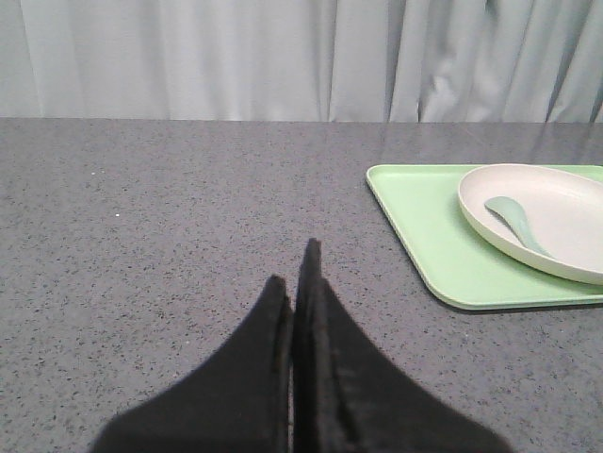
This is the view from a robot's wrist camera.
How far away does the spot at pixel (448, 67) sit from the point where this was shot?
Approx. 781 millimeters
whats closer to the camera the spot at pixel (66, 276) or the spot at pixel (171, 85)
The spot at pixel (66, 276)
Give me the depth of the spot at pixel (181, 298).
Approx. 393 millimeters
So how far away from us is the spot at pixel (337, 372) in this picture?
Approx. 75 millimeters
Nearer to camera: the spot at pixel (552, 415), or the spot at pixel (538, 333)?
The spot at pixel (552, 415)
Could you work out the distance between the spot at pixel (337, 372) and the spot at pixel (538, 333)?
Approx. 379 millimeters
